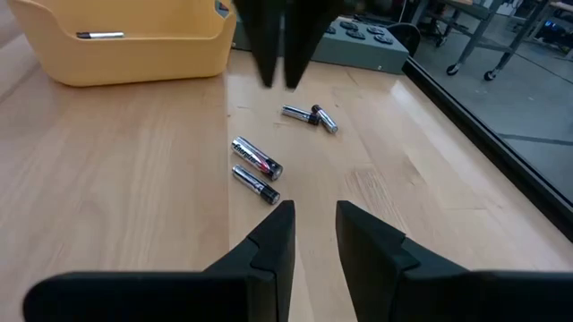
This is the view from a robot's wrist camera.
**Question:** Would a gripper entering from the left border of the photo reach the yellow bin at (174, 46) sooner than one entering from the right border?
**Answer:** yes

**Question:** If this photo were printed across a two-page spread, which page would the yellow bin at (174, 46) be on, left or right?
**Answer:** left

